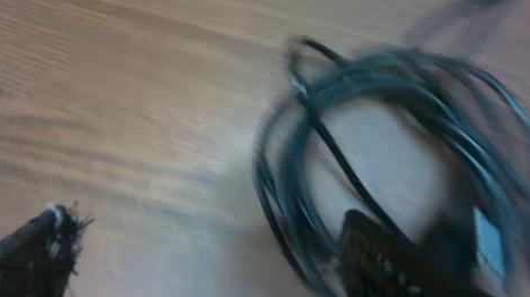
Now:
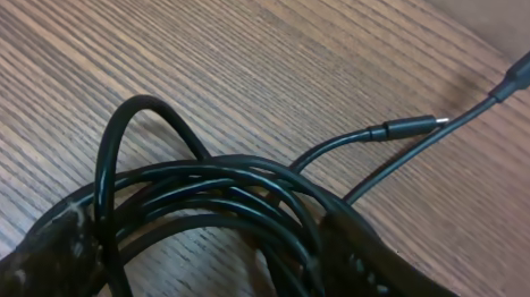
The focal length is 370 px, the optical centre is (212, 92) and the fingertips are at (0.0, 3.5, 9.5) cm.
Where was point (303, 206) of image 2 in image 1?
[426, 72]
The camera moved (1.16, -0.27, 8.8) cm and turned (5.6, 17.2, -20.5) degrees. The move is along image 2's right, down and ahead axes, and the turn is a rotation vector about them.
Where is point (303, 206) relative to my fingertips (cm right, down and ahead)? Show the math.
In image 1: (426, 72)
Lens distortion: small
Corrected for the turn = (426, 72) rotated by (-5.6, -17.2, 20.5) degrees = (288, 158)
Shift in y = 158 - 206 = -48 px
Pixels from centre = 158 - 92 = 66 px
Depth = (focal length * move down - pixels from centre * move ahead) / shift = (370 * (-0.27) - 66 * 8.8) / (-48) = (-99.9 - 580.8) / (-48) = -680.7 / (-48) = 14.2 cm
Right of the camera = (x - centre x) * depth / focal length = (303 - 212) * 14.2 / 370 = 3.5 cm
Down from the camera = (y - centre y) * depth / focal length = (206 - 92) * 14.2 / 370 = 4.4 cm
Offset = (right, down, depth) - fingertips = (3.5, 4.4, 14.2) - (0.0, 3.5, 9.5) = (3.5, 0.9, 4.7) cm
Would closing now pinch that exact spot? no
